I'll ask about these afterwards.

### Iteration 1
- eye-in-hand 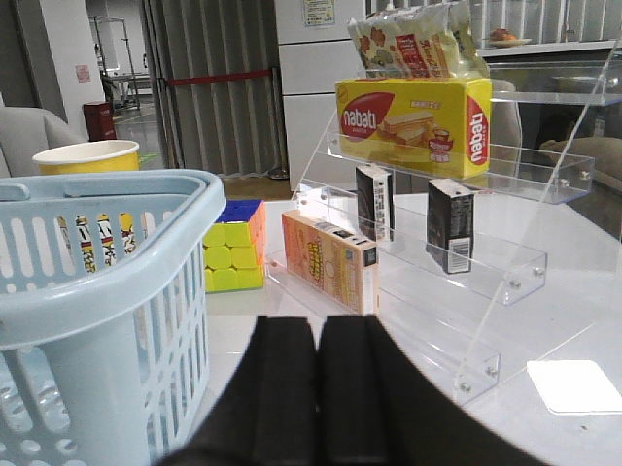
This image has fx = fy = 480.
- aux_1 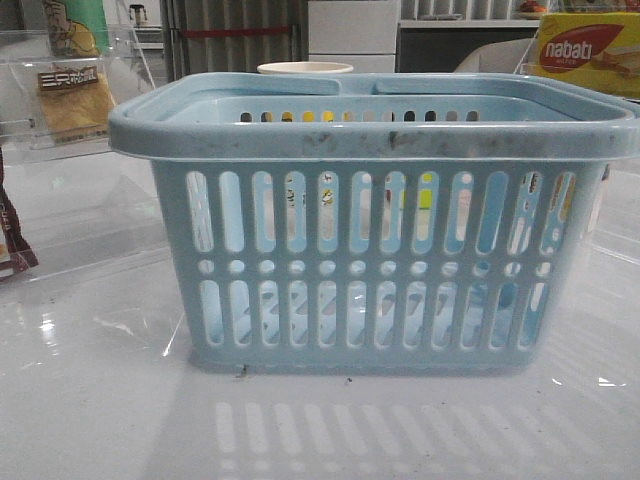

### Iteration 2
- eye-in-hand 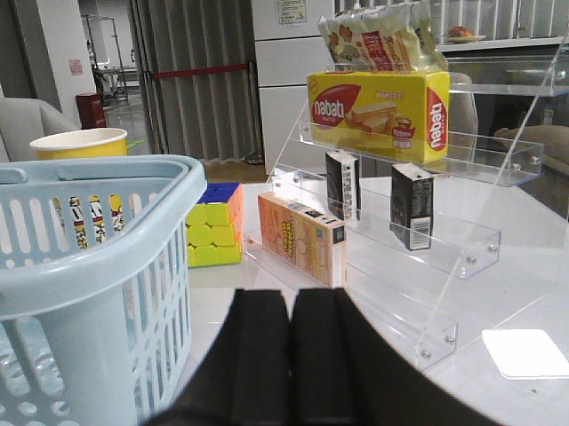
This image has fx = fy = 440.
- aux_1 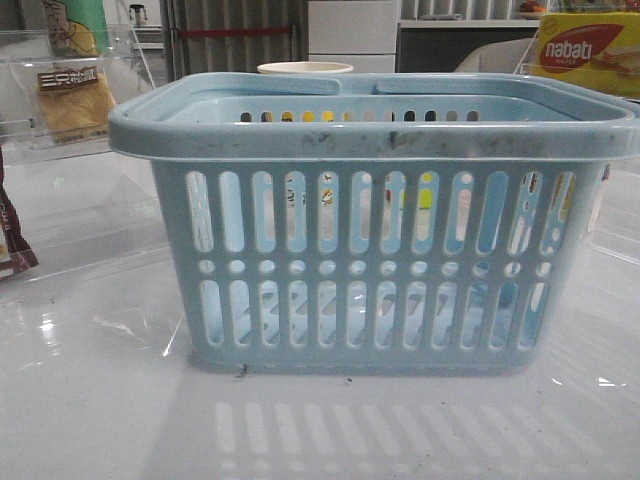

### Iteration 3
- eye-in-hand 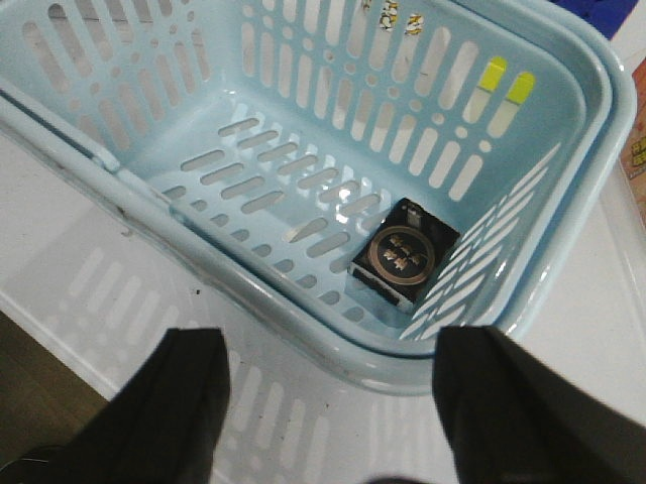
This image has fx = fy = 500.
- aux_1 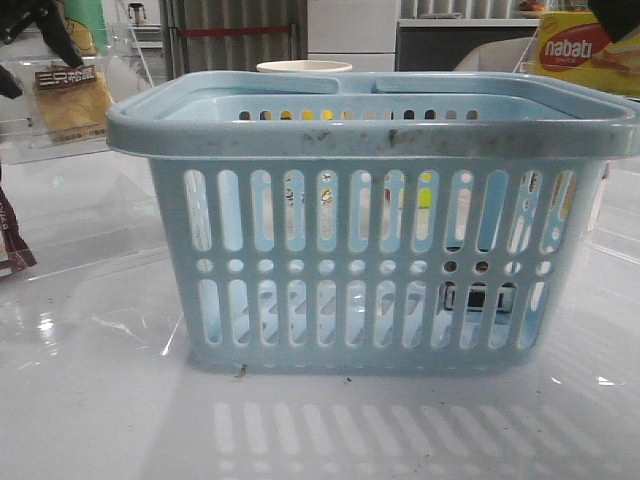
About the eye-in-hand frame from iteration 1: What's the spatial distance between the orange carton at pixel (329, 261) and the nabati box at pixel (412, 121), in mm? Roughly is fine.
Somewhere around 170 millimeters.
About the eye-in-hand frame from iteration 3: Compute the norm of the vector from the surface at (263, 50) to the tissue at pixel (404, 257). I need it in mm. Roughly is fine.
Around 205 millimeters.
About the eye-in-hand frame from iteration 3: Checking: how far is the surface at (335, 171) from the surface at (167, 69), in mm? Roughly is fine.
The distance is about 158 millimeters.
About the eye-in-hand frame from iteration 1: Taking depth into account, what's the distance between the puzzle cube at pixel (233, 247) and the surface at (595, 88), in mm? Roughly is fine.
Estimated: 389 millimeters.
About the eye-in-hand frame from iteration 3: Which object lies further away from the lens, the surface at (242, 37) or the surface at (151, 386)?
Probably the surface at (242, 37).
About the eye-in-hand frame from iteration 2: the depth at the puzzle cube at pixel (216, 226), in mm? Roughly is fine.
Somewhere near 568 millimeters.
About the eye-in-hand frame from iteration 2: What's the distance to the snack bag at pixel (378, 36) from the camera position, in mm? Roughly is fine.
Roughly 492 millimeters from the viewpoint.
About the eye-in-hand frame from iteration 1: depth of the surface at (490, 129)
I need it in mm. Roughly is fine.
That's 484 millimeters.
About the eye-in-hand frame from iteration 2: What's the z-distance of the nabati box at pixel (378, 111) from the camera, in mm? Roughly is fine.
Approximately 487 millimeters.
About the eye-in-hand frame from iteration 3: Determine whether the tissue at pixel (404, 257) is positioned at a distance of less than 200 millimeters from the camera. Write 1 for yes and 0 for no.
0
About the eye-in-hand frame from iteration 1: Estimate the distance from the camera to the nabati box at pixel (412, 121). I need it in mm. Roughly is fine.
487 millimeters.
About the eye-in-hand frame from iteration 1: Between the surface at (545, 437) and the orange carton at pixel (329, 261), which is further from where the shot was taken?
The more distant is the orange carton at pixel (329, 261).
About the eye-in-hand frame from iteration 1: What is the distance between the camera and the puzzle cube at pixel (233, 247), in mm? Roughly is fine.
Its depth is about 568 millimeters.
